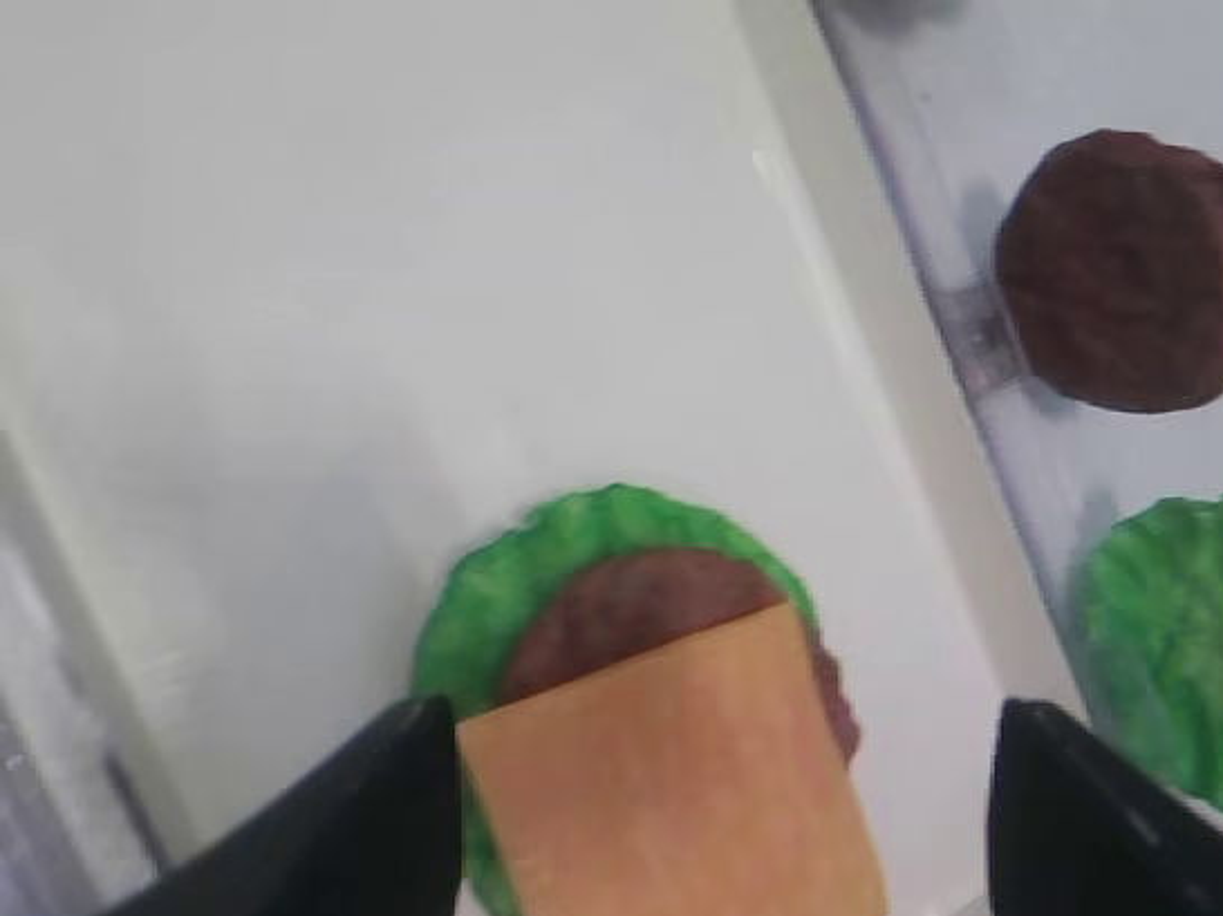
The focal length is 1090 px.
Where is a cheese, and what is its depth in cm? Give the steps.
Location: (668, 800)
Edge pixels: (523, 907), (852, 788)
Size in the image = √((852 − 523)² + (907 − 788)²) = 350 px
True size ≈ 8.0 cm
Depth = focal length × true size / size in the image = 1090 × 8.0 / 350 = 24.9 cm
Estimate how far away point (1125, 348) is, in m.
0.339
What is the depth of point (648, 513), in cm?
28.0
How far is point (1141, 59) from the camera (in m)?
0.428
